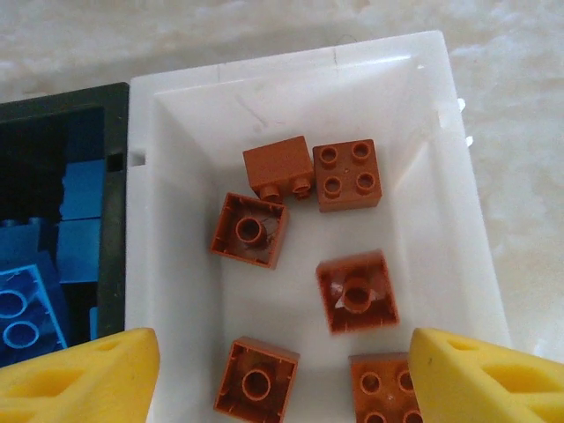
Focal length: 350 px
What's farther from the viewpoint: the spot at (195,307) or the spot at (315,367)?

The spot at (315,367)

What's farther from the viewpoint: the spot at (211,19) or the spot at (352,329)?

The spot at (211,19)

